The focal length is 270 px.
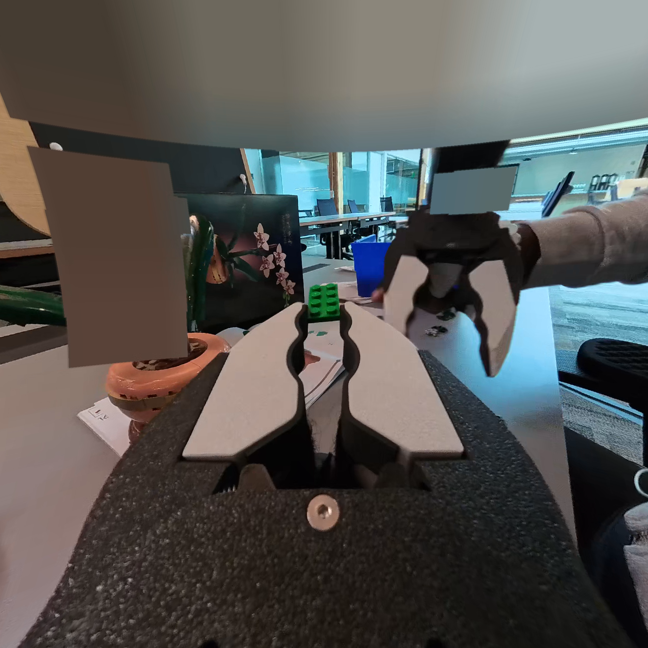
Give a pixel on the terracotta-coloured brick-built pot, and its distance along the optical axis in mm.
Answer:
(158, 371), 172 mm

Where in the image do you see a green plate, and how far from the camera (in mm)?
(323, 301), 142 mm

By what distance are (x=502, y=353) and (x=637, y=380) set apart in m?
0.296

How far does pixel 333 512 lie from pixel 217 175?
1.761 ft

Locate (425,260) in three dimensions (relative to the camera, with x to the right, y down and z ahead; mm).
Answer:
(90, -56, 241)

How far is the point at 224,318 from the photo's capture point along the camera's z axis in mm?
381

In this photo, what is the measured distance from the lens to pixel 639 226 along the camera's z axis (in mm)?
259

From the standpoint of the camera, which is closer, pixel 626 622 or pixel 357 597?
pixel 357 597

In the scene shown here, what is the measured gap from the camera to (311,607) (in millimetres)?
39

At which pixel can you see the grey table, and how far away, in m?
[42,403], 0.265 m

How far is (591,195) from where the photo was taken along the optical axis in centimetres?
468.7

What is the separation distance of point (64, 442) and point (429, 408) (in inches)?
11.19

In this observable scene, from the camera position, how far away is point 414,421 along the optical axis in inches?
2.76

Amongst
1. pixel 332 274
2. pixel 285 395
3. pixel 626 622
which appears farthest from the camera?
pixel 332 274

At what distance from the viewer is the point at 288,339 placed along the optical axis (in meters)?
0.100

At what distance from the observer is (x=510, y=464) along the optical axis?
0.198ft

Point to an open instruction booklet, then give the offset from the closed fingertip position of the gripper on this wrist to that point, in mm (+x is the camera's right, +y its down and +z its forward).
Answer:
(322, 365), offset (-1, 53, 149)

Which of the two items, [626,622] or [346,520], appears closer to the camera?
[346,520]

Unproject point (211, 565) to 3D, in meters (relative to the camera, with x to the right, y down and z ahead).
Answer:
(-0.018, 0.039, 0.044)

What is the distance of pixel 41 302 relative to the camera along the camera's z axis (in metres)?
0.132

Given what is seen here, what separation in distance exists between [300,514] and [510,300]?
0.707 ft
